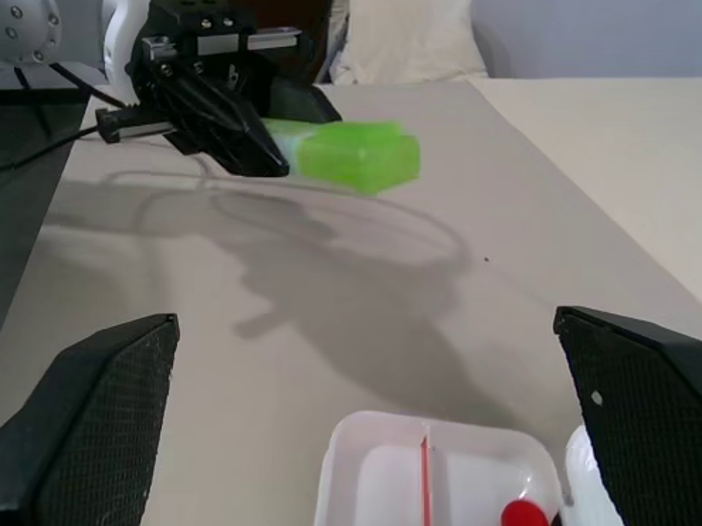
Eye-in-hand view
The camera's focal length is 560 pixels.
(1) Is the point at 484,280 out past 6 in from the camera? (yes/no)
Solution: Yes.
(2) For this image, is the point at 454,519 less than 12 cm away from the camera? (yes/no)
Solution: No.
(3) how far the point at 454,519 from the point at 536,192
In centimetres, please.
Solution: Approx. 26.9 cm.
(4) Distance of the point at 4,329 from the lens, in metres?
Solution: Approx. 0.269 m.
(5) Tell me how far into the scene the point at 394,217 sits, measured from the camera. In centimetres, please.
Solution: Approx. 36.9 cm.
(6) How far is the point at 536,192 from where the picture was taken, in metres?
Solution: Approx. 0.411 m.
